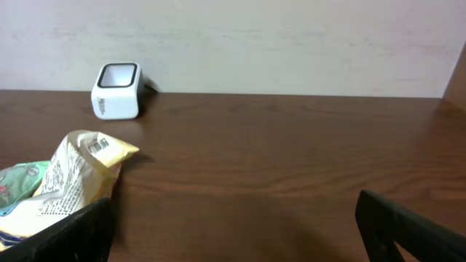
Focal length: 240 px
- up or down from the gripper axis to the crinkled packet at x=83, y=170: down
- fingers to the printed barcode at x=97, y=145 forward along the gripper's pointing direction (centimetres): 20.6
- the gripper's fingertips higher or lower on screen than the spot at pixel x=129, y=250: higher
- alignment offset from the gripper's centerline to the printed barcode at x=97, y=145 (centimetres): 18.1 to the left, 8.0 down
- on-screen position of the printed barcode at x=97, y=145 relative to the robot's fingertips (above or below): above
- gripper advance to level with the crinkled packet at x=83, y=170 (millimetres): 137
